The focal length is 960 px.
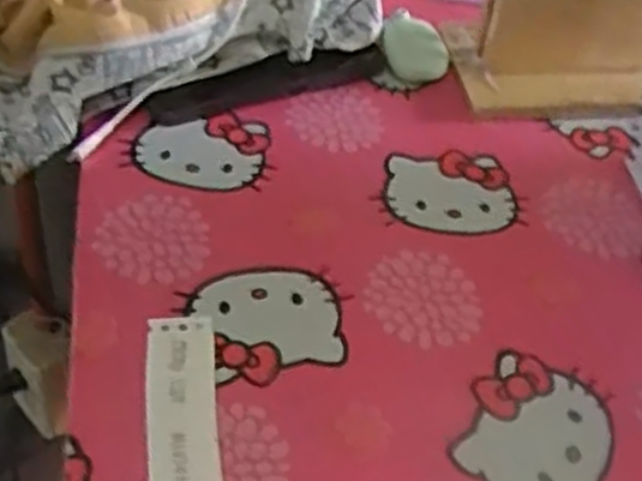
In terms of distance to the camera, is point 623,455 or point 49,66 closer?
point 623,455

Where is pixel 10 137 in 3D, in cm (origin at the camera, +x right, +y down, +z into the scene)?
(-17.8, -6.0, 55.4)

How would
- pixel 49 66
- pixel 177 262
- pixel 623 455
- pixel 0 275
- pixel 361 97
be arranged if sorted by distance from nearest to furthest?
1. pixel 623 455
2. pixel 177 262
3. pixel 49 66
4. pixel 361 97
5. pixel 0 275

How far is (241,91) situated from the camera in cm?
62.2

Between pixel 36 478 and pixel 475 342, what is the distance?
3.168 feet

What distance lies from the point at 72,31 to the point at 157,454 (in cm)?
28.0

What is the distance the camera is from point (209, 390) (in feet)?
1.508

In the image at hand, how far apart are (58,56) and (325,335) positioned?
0.243m

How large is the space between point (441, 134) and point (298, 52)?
108mm

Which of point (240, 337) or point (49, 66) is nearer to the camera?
point (240, 337)

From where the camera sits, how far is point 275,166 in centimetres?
57.8

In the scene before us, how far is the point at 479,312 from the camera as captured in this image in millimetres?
499

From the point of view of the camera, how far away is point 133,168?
56.8 centimetres

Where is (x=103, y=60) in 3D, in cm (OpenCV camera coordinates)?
(-12.7, -10.6, 56.1)

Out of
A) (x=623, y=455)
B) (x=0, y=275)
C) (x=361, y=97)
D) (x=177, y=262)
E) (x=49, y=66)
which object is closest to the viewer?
(x=623, y=455)

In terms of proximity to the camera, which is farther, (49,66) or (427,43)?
(427,43)

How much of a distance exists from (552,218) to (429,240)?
0.073 metres

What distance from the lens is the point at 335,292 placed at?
51.3 centimetres

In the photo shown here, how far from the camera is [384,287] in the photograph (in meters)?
0.511

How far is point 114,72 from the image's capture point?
0.571 metres

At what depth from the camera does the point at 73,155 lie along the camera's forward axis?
22.23 inches

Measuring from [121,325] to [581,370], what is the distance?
0.762 ft

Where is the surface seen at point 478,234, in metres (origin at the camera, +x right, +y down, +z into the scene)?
(0.091, -0.004, 0.549)
